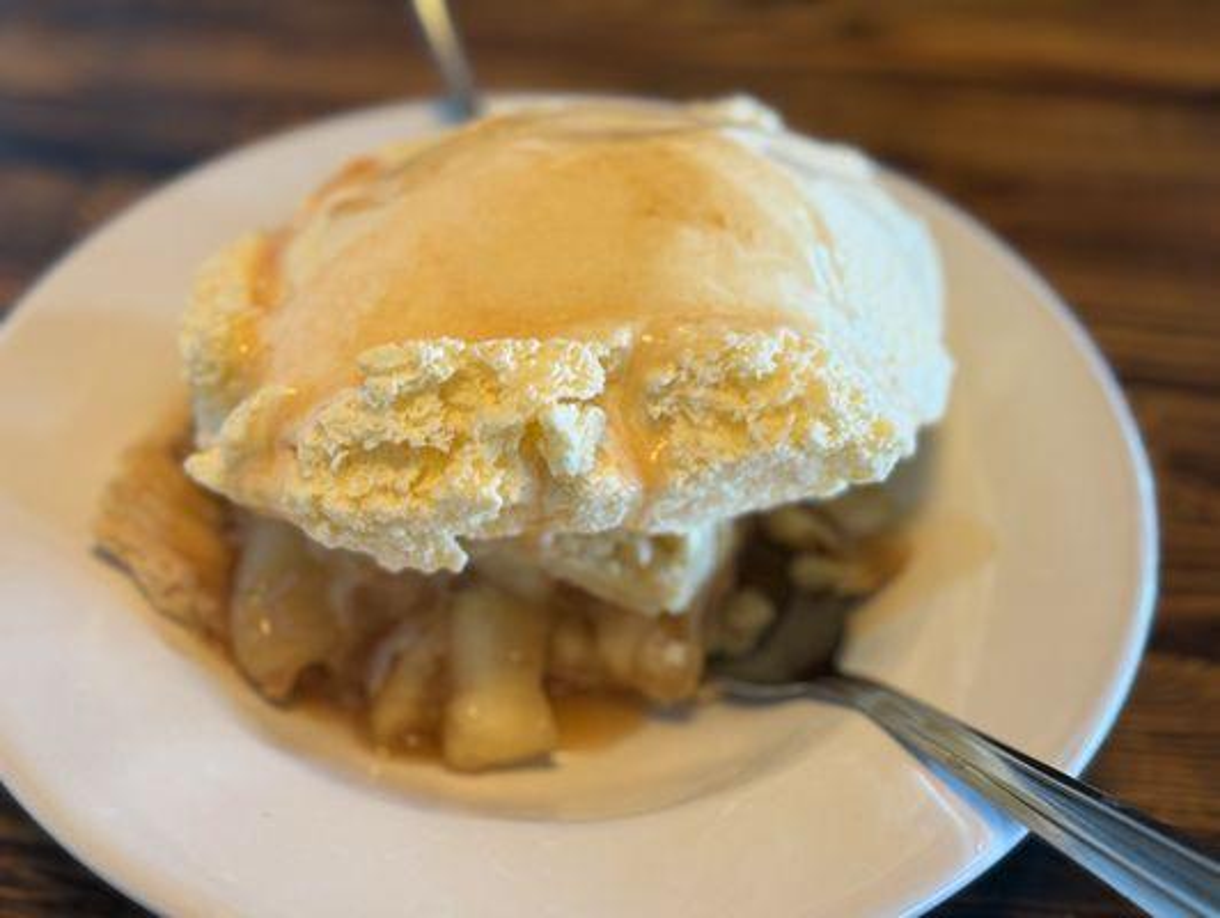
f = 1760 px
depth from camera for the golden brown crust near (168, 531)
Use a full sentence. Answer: The golden brown crust near (168, 531) sits 0.314 m from the camera.
